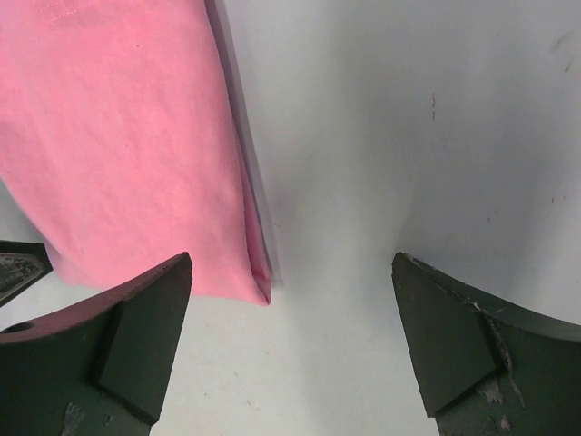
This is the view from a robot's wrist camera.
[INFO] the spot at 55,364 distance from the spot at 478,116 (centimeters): 13.7
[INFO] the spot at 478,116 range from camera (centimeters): 12.2
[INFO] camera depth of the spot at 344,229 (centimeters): 15.9
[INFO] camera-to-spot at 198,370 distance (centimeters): 24.5
